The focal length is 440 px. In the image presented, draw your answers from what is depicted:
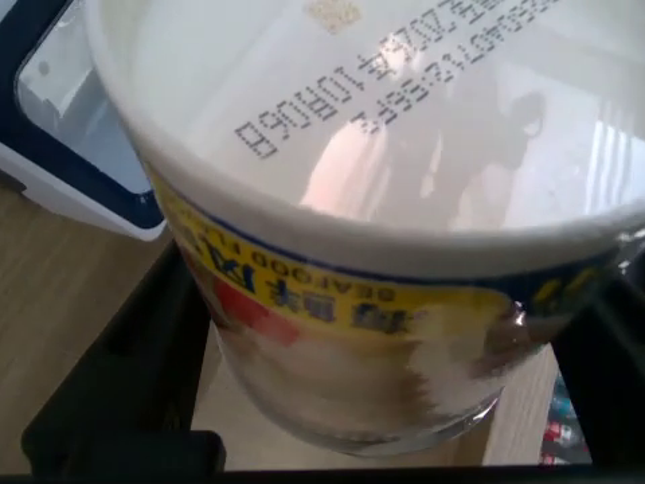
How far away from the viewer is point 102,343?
0.274 feet

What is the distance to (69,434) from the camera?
0.07 meters

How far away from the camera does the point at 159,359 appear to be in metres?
0.08

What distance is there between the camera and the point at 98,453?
2.52 inches

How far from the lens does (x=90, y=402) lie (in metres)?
0.07

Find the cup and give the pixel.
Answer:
(402,202)

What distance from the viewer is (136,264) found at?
298mm

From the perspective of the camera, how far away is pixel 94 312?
0.918 ft

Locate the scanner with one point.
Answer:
(32, 114)

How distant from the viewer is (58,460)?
0.07 m
